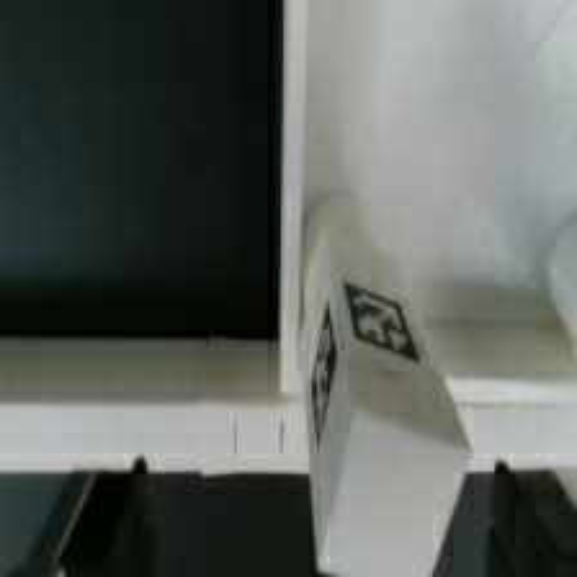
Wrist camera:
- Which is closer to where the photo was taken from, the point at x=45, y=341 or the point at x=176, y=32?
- The point at x=176, y=32.
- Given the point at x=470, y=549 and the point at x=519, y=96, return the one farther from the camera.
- The point at x=470, y=549.
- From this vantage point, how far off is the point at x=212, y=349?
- 0.190 m.
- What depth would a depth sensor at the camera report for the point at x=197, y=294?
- 0.189 m.
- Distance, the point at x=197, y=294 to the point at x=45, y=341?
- 0.072 m.
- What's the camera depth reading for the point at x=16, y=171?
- 0.172 m.
